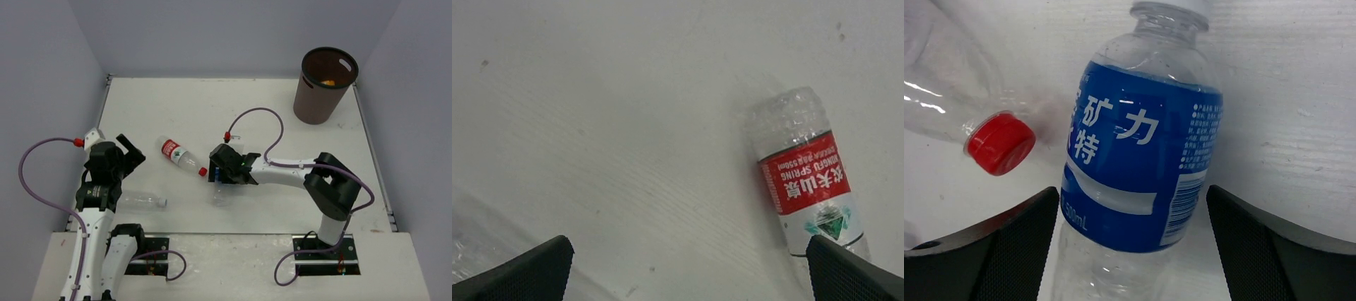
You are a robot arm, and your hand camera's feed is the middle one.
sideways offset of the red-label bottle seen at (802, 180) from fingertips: Right 8 cm
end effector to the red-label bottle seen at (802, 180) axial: 13 cm
